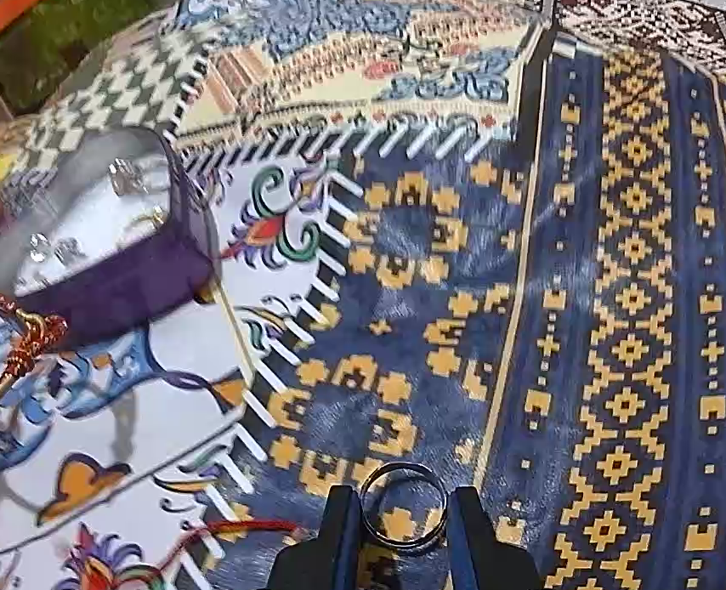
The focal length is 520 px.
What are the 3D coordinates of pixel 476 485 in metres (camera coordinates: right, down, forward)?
(0.029, 0.048, 0.125)

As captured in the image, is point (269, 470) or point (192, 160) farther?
point (192, 160)

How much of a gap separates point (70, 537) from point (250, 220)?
0.134 meters

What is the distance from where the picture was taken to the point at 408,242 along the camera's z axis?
6.87 inches

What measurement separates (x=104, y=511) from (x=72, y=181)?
0.155 m

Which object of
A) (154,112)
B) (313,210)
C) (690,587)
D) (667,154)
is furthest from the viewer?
(154,112)

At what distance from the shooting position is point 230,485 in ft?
0.447

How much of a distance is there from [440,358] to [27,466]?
0.148 m

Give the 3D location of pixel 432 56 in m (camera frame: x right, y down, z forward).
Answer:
(0.029, -0.108, 0.217)

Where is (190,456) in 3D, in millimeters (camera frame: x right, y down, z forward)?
(-52, 46, 144)

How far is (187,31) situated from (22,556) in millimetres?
307

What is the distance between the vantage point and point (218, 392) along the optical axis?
155 mm

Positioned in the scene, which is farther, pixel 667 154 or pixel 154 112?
pixel 154 112

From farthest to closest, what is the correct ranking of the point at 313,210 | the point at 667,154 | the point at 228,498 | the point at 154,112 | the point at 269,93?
the point at 154,112
the point at 269,93
the point at 313,210
the point at 667,154
the point at 228,498

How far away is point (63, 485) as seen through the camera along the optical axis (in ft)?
0.480

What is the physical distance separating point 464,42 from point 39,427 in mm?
238

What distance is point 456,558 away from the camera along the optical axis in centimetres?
9.1

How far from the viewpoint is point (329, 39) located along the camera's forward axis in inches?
9.18

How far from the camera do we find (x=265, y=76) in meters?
0.231

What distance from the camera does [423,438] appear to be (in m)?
0.135

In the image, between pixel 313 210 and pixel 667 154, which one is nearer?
pixel 667 154

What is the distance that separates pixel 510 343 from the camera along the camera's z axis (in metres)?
0.146

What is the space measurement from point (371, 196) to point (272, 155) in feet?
0.170
